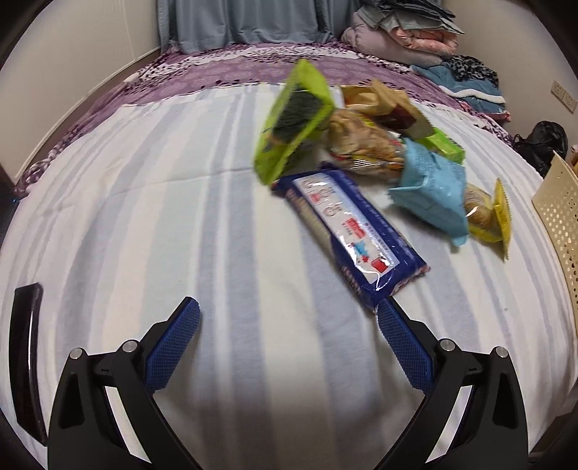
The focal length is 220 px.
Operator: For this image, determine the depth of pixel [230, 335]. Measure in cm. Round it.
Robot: 11cm from the camera.
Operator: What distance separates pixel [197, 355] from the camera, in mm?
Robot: 104mm from the camera.
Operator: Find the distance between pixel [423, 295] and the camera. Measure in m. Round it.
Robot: Approximately 0.12m.
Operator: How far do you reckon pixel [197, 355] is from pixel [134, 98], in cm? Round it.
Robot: Just about 85cm.
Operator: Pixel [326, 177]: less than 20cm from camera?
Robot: Yes
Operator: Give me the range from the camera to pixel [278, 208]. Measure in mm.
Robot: I'd estimate 164mm.
